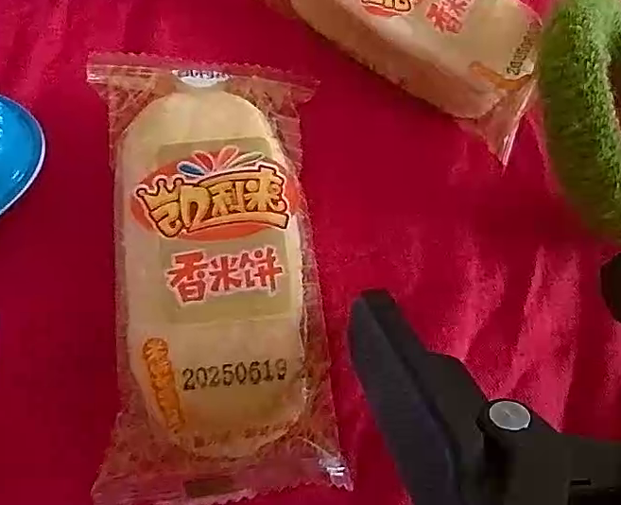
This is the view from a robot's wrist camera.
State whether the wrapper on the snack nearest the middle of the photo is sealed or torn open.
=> The wrapper looks sealed.
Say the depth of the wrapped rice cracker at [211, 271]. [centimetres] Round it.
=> ~12 centimeters
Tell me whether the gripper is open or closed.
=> It looks open.
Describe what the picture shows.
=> Two snacks in clear printed wrappers lie on a red cloth, with part of a blue object at the left, a fuzzy green object at the upper right and a black gripper at the lower right.
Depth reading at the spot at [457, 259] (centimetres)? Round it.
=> ~15 centimeters
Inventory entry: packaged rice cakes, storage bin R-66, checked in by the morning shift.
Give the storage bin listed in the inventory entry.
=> The storage bin listed is R-66.
